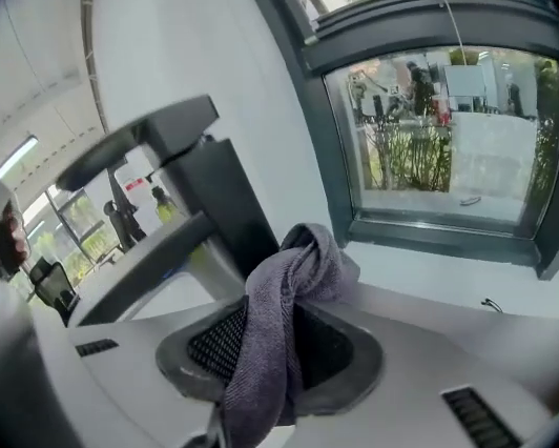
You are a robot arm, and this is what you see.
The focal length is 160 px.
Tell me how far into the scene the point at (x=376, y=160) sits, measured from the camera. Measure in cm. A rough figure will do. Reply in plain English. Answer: From the viewpoint of this photo, the point at (x=376, y=160) is 51 centimetres away.
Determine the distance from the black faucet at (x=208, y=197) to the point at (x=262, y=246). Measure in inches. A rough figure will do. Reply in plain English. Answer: In the real scene, the black faucet at (x=208, y=197) and the point at (x=262, y=246) are separated by 2 inches, point to point.
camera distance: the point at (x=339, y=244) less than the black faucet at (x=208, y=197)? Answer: No.
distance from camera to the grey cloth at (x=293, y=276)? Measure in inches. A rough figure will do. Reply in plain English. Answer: The grey cloth at (x=293, y=276) lies at roughly 4 inches from the camera.
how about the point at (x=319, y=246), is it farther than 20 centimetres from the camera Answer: No.
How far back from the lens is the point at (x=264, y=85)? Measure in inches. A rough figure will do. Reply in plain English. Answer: From the lens, the point at (x=264, y=85) is about 10 inches away.
